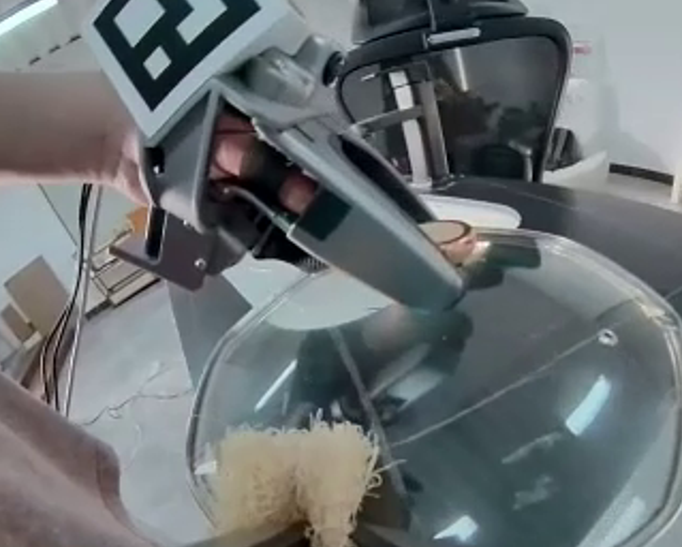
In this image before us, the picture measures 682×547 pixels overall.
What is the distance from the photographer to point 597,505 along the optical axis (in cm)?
8.1

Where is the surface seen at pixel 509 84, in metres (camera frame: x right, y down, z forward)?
(0.336, -0.404, 0.613)

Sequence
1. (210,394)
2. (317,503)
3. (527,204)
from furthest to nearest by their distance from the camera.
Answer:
(527,204)
(210,394)
(317,503)

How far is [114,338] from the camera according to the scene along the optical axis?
2.647 m

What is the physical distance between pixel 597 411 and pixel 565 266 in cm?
13.5

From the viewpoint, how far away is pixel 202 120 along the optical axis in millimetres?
107

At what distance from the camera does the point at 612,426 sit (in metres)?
0.107

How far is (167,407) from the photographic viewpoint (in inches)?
62.22

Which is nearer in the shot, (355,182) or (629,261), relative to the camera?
(355,182)

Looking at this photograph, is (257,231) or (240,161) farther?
(257,231)

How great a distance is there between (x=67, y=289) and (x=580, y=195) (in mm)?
4551

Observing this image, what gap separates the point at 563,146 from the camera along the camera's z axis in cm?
229.0

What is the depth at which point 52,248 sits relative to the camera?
3091mm

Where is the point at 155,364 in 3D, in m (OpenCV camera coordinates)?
(-1.309, 0.576, 2.002)

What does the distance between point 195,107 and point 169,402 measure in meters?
1.933

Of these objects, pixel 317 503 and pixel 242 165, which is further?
pixel 242 165

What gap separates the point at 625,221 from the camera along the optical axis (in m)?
0.268

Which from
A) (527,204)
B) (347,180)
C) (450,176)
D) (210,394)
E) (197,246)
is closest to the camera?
(347,180)

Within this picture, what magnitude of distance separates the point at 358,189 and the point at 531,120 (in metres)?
0.762

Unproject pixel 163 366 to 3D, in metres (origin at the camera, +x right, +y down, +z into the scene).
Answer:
(-1.203, 0.573, 1.939)

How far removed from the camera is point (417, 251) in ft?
0.413

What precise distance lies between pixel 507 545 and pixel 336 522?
2.64 inches

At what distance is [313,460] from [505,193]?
0.416 metres
